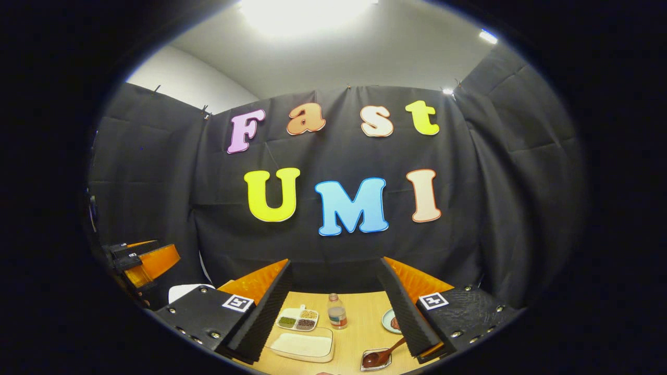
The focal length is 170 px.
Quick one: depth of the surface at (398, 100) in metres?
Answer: 0.918 m
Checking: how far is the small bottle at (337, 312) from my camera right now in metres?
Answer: 0.406 m
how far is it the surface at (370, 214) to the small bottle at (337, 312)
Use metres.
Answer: 0.532 m
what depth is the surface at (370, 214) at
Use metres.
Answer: 0.802 m
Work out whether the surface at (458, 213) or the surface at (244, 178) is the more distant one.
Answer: The surface at (244, 178)
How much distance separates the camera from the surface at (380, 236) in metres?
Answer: 0.781 m
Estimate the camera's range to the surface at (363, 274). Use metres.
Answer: 0.759 m
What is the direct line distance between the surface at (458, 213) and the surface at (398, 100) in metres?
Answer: 0.878 m
